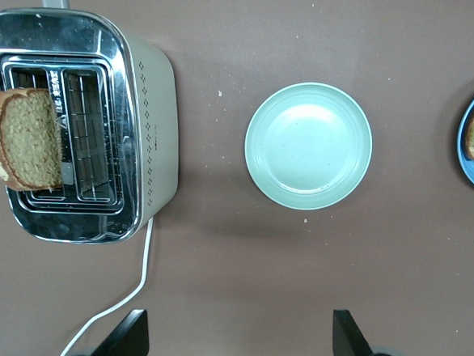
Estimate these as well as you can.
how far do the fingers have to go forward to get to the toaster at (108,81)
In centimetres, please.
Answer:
16.9 cm.
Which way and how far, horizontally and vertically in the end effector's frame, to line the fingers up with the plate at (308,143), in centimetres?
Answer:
8.5 cm right, 11.9 cm up.
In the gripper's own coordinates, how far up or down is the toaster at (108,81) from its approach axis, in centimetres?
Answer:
16.7 cm up.
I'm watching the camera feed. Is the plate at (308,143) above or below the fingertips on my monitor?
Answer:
Above.
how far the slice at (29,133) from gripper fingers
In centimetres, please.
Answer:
30.4 cm.
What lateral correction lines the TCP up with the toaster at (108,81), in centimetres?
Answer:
14.6 cm left.
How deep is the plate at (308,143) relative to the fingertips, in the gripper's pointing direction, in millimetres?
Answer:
355 mm.
